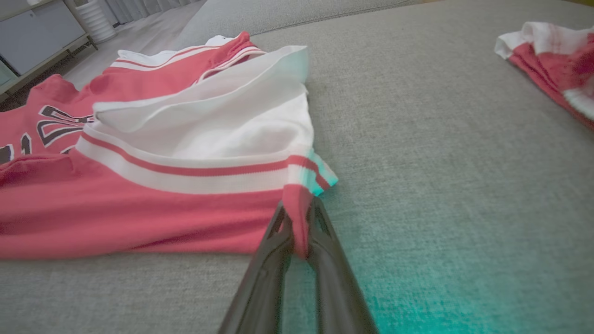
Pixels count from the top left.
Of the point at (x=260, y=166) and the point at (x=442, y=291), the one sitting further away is the point at (x=260, y=166).
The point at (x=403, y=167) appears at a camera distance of 11 centimeters.
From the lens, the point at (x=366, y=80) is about 16 centimeters away.
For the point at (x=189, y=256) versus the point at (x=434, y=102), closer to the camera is the point at (x=189, y=256).
